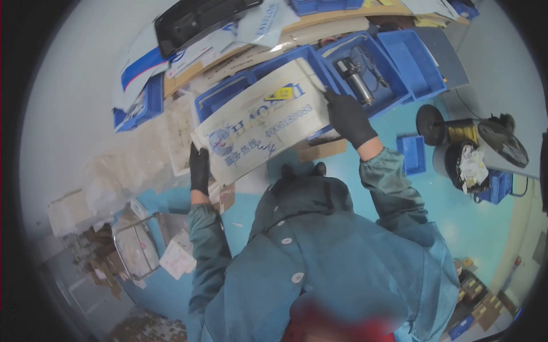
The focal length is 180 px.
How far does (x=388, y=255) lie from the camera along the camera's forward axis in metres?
0.204

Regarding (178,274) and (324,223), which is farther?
(178,274)

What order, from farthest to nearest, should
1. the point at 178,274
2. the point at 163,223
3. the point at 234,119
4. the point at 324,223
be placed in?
the point at 163,223
the point at 178,274
the point at 234,119
the point at 324,223

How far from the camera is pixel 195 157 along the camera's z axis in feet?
1.433

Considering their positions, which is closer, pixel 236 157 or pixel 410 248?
pixel 410 248

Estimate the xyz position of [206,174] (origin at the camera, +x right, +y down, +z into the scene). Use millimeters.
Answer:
(-220, 3, 442)

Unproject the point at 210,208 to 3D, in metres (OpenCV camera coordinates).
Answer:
(-0.199, 0.091, 0.414)

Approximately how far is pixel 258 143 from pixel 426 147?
149.8 cm

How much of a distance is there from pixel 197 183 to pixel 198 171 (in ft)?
0.114

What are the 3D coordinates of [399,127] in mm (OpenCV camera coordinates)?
(915, -379, 1206)

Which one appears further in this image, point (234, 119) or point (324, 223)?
point (234, 119)

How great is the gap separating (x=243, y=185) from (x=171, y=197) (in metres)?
0.881

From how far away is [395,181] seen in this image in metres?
0.297

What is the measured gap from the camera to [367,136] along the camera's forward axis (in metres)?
0.303

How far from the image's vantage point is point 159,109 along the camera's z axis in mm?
438

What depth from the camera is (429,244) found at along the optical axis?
0.579ft

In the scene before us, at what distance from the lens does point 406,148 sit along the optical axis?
1.230m

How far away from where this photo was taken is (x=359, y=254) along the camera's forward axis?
0.224m

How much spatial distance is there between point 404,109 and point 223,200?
1.712 meters

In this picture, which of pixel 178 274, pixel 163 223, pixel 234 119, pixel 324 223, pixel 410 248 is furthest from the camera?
pixel 163 223

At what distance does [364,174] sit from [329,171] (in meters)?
1.049

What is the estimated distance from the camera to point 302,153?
112.3 cm

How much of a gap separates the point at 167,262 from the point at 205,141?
0.930m
